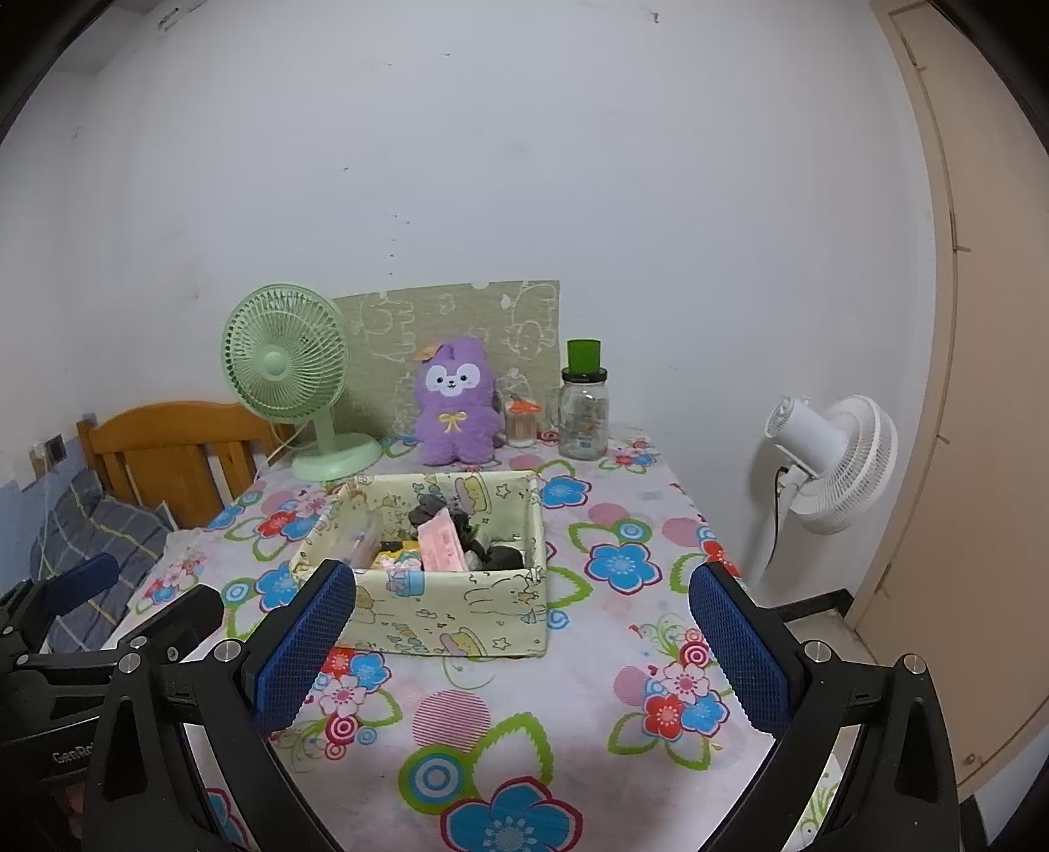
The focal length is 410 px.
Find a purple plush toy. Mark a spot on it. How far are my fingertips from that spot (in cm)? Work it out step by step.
Where the fingertips would meet: at (524, 560), depth ≈ 12.9 cm
Purple plush toy: at (457, 424), depth ≈ 62.8 cm
Ahead = object depth - fingertip depth = 62.8 - 12.9 = 49.9 cm
Right of the fingertips ≈ -10.2 cm
Down from the fingertips ≈ -7.6 cm
Distance = sqrt(ahead^2 + right^2 + down^2) = sqrt(49.9^2 + (-10.2)^2 + (-7.6)^2) = 51.5 cm
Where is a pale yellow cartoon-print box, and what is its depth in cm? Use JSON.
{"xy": [410, 611], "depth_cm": 27.1}
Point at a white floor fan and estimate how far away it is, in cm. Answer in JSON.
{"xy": [843, 451], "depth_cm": 57.2}
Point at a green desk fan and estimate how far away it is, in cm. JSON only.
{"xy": [286, 353], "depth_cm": 48.5}
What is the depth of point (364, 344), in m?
0.708
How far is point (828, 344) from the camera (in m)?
0.699
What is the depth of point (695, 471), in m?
0.815
